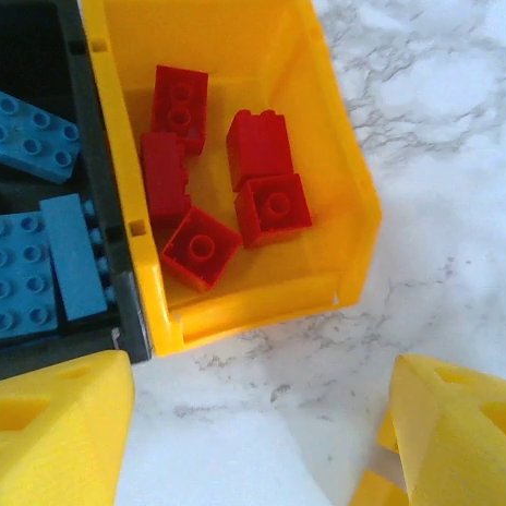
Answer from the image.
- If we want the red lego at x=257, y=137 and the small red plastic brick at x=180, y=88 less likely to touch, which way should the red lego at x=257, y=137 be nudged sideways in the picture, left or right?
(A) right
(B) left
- (A) right
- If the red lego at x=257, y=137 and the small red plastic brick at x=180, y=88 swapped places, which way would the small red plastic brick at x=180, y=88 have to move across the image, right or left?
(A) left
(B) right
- (B) right
